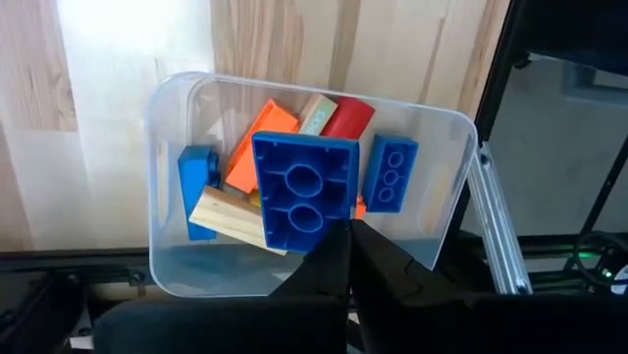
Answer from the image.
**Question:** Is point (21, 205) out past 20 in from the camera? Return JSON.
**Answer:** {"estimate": false}

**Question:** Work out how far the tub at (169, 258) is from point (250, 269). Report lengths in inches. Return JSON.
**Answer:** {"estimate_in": 2.7}

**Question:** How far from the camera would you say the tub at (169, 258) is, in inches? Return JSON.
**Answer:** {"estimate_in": 10.3}

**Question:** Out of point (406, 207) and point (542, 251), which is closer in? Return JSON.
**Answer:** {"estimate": "point (406, 207)"}

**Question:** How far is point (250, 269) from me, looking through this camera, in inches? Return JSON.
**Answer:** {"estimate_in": 10.2}

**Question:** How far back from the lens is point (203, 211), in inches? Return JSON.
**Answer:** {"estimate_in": 8.3}

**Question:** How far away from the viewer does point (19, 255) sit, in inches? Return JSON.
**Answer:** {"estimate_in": 9.5}

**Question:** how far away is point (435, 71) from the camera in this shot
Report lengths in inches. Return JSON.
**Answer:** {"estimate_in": 10.2}

